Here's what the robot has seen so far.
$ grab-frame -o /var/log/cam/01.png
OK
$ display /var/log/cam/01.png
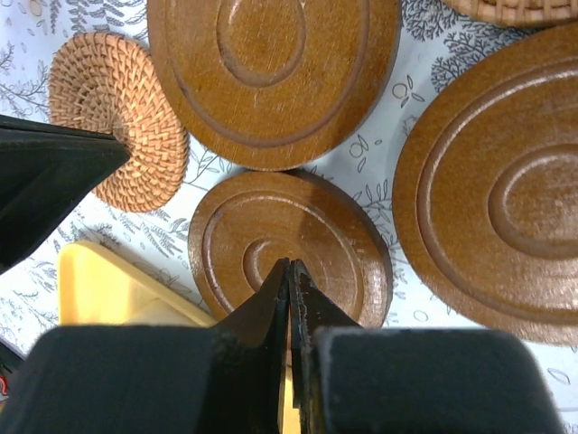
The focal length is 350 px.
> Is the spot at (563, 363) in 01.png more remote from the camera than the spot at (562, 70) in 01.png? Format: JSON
{"answer": true}
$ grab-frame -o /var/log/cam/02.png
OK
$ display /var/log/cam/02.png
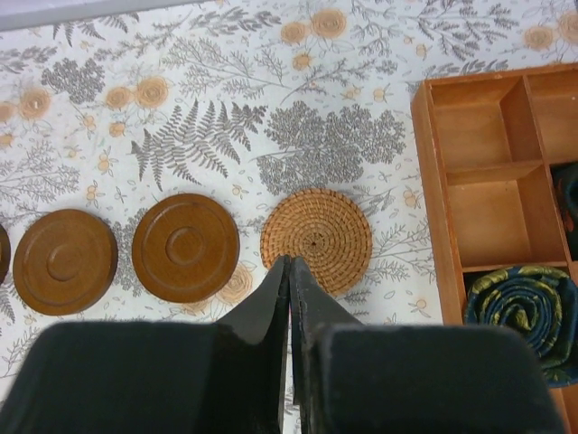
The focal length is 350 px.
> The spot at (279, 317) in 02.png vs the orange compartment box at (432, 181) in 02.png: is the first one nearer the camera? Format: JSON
{"answer": true}
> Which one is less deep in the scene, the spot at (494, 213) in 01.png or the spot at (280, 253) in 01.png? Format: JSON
{"answer": "spot at (494, 213) in 01.png"}
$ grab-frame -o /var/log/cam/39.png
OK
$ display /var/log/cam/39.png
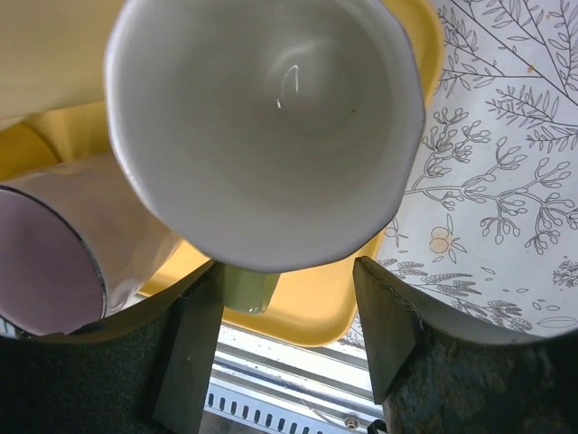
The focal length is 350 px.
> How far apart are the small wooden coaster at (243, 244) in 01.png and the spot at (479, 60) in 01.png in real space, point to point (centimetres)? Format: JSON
{"answer_cm": 12.8}
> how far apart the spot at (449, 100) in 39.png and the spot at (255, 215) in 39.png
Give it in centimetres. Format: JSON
{"answer_cm": 13.0}
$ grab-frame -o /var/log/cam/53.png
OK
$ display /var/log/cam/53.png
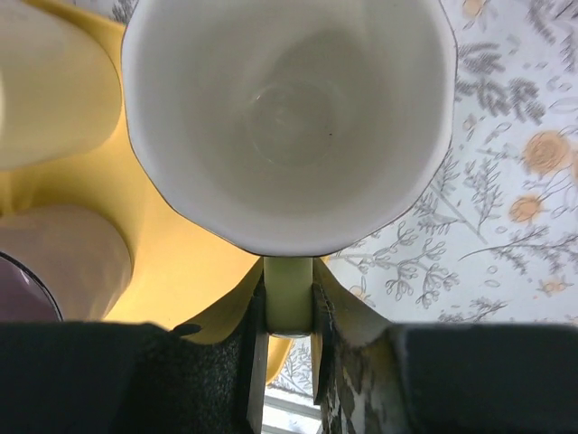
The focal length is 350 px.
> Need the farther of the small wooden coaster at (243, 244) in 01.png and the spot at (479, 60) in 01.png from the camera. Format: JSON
{"answer": "small wooden coaster at (243, 244) in 01.png"}
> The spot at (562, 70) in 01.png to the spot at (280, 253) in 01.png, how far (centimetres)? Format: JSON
{"answer_cm": 12.9}
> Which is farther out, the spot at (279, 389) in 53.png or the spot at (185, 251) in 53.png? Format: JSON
{"answer": "spot at (279, 389) in 53.png"}
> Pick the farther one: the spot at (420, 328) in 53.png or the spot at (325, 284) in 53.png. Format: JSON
{"answer": "spot at (325, 284) in 53.png"}
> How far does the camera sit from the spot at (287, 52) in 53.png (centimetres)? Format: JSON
{"answer_cm": 12.1}
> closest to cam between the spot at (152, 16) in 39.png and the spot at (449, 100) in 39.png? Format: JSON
{"answer": "spot at (152, 16) in 39.png"}
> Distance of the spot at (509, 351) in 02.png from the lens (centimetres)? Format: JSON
{"answer_cm": 3.2}
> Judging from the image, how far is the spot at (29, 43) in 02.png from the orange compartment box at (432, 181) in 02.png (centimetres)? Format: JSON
{"answer_cm": 50.4}
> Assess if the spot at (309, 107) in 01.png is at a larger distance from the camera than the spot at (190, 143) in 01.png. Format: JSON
{"answer": false}
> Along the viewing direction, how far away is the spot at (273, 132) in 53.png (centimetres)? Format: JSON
{"answer_cm": 13.5}
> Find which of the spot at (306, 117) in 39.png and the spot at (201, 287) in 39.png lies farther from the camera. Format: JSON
{"answer": "spot at (306, 117) in 39.png"}
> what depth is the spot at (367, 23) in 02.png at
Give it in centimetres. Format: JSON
{"answer_cm": 39.0}
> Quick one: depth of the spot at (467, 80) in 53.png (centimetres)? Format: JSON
{"answer_cm": 21.8}
